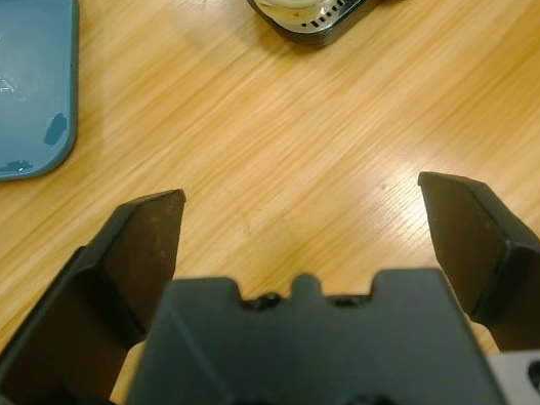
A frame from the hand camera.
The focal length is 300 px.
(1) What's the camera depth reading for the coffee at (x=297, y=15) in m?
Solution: 0.209 meters
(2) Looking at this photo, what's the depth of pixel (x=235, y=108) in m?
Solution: 0.235 meters
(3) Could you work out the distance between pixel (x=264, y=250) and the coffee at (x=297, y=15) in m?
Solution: 0.162 meters
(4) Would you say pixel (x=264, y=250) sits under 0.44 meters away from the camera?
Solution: yes
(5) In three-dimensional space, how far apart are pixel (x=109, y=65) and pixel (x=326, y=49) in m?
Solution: 0.167 meters
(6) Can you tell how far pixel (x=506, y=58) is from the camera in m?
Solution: 0.223 meters
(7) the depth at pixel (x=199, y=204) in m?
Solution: 0.226 meters
